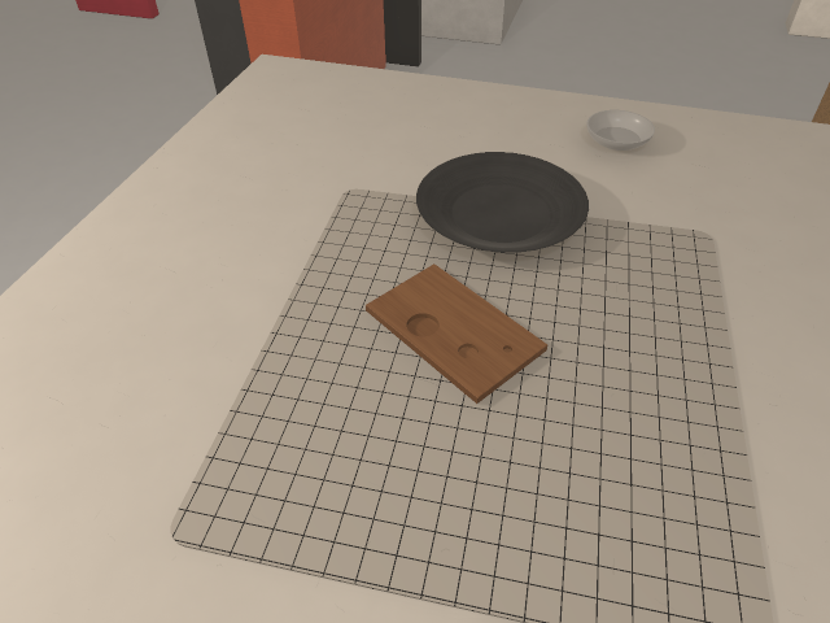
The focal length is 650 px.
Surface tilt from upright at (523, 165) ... 59 deg
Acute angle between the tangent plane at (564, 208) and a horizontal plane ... 30 deg
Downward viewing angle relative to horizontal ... 45 deg
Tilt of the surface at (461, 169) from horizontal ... 31 deg
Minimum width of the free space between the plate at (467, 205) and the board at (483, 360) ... 3 centimeters
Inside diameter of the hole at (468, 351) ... 2 centimeters
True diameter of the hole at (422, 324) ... 3 centimeters
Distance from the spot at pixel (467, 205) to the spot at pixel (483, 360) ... 24 centimeters
